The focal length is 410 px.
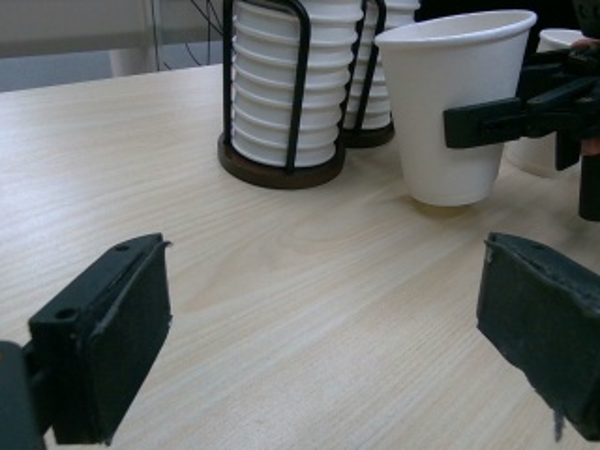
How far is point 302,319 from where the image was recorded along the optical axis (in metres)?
0.212

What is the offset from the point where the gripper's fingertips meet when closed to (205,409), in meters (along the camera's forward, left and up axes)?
(0.054, 0.047, -0.069)

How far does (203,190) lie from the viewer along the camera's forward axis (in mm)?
295

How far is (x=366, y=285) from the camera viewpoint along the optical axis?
0.237m

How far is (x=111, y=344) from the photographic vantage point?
69mm

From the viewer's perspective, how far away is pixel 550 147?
35.6 cm

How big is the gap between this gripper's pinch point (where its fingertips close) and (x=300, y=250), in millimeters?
142

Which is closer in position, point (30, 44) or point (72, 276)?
point (72, 276)

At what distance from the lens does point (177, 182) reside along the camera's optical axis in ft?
0.980

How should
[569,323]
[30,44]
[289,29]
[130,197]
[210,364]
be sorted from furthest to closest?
[30,44] → [130,197] → [289,29] → [210,364] → [569,323]

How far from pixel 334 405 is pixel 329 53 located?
0.686 ft

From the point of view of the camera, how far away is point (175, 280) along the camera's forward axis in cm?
22.3

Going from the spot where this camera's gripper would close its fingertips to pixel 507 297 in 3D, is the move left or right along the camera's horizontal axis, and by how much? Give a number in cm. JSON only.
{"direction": "right", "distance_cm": 3.8}

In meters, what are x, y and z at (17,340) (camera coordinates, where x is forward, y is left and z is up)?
(0.181, 0.128, -0.052)

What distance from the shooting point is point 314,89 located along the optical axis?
27.2cm

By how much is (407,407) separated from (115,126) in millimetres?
325

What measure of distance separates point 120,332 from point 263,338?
13.3cm

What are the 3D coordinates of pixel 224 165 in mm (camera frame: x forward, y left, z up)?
(317, 59, 46)

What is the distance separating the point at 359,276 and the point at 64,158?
0.240m

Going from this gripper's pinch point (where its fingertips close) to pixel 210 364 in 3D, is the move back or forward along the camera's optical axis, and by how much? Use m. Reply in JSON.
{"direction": "forward", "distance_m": 0.071}

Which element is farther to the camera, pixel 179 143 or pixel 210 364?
pixel 179 143

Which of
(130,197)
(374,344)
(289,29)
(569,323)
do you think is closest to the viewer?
(569,323)

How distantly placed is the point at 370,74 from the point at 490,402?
0.844ft

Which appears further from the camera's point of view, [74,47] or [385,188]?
[74,47]

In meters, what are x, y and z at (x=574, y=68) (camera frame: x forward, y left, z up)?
(0.257, -0.173, 0.098)

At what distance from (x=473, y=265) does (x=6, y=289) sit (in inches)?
10.53

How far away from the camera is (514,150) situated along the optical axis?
380 mm
